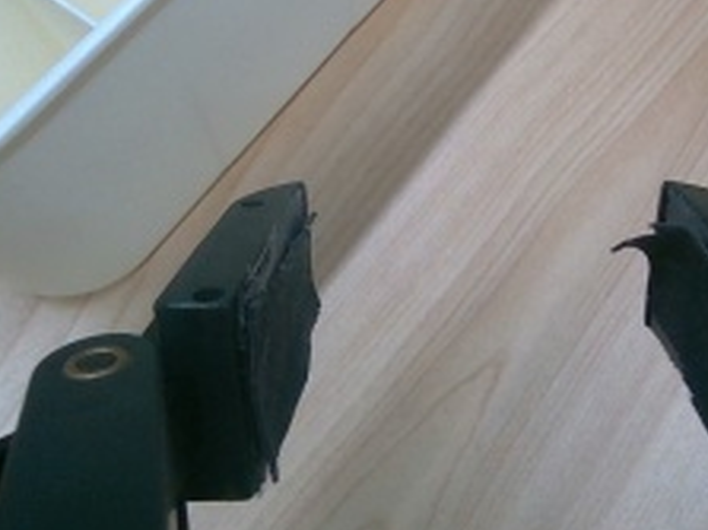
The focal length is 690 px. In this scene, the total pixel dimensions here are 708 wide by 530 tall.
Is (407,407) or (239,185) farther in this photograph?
(239,185)

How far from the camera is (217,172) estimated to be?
0.189 m

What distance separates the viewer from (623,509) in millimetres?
161

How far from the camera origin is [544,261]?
0.601ft

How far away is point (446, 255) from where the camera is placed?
186mm

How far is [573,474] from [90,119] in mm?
132

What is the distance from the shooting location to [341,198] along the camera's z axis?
19.3 cm

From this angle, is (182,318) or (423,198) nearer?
(182,318)

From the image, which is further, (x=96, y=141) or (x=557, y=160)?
(x=557, y=160)

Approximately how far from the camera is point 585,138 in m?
0.195

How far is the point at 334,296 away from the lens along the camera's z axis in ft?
0.603

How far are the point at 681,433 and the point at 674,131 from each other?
0.288ft

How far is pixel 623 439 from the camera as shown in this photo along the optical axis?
0.546 feet

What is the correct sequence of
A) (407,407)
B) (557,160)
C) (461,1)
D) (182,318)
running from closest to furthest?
(182,318) < (407,407) < (557,160) < (461,1)

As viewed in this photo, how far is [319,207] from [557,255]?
6.7cm

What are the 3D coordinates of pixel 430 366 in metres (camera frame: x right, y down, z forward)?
(0.020, 0.026, 0.176)

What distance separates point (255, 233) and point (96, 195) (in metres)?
0.069

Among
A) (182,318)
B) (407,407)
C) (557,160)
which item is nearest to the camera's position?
(182,318)

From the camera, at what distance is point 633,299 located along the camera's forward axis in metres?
0.178

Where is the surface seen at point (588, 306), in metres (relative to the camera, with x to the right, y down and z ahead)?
(0.063, 0.011, 0.178)

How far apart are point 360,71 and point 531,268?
0.258 feet

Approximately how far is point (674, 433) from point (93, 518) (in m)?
0.150

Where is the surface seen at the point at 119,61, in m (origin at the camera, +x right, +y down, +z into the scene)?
(-0.042, -0.036, 0.128)
